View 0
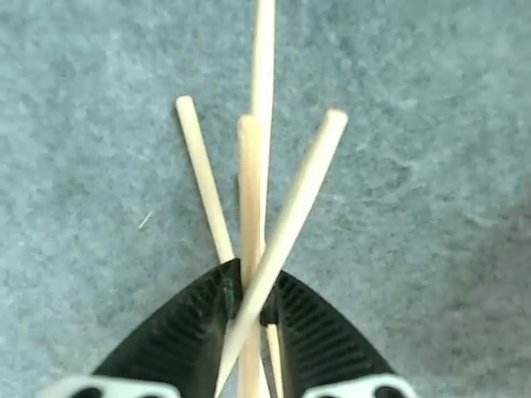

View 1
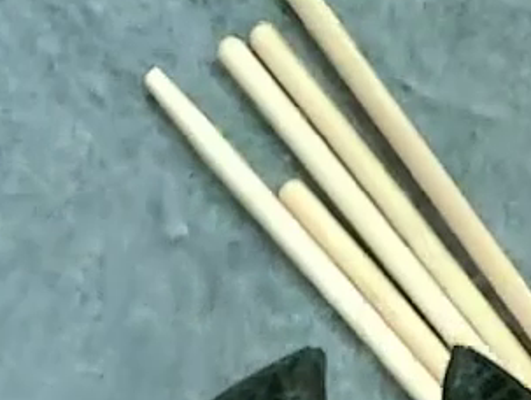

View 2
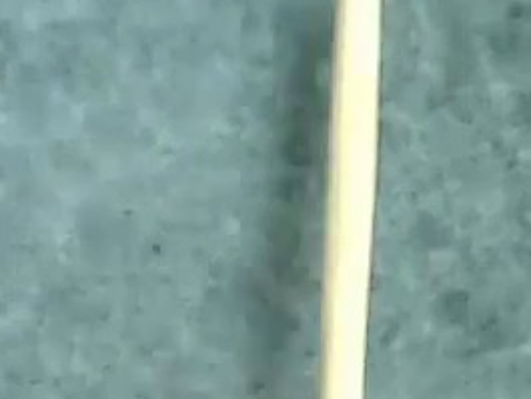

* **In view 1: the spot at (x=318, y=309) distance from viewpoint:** 0.161 metres.
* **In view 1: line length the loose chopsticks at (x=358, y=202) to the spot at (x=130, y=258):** 0.047 metres.
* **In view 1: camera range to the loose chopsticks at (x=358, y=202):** 0.156 metres.
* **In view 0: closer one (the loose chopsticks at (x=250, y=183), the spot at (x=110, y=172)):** The loose chopsticks at (x=250, y=183).
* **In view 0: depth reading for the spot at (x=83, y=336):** 0.156 metres.
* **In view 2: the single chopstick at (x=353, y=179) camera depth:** 0.108 metres.
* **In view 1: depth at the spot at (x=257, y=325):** 0.161 metres.
